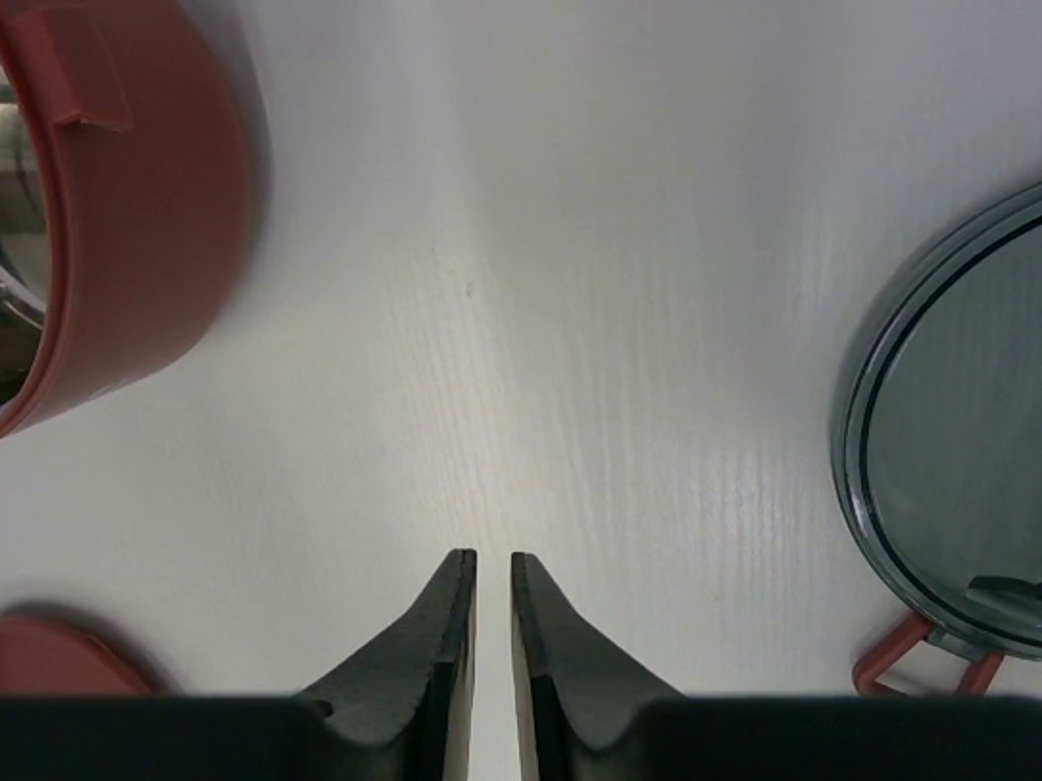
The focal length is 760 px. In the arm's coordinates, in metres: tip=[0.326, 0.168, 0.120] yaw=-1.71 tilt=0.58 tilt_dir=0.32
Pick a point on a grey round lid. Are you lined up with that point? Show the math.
Grey round lid: pixel (973, 424)
Where the gripper would land: (588, 417)
Gap right in the picture ≈ 0.110 m
Gap up in the picture ≈ 0.008 m
Picture right, in the arm's axes = (cos(yaw), sin(yaw)) = (cos(-1.71), sin(-1.71)) = (-0.139, -0.990)
Picture up, in the arm's axes = (-sin(yaw), cos(yaw)) = (0.990, -0.139)
Move = gap right * picture right + gap up * picture up = 0.110 * (-0.139, -0.990) + 0.008 * (0.990, -0.139) = (-0.007, -0.110) m
Goal = tip + move = (0.326, 0.168) + (-0.007, -0.110) = (0.319, 0.058) m
Length of the move = sqrt((-0.007)^2 + (-0.110)^2) = 0.110 m
Lined up (within 0.02 m)? 0.110 >= 0.02, so no
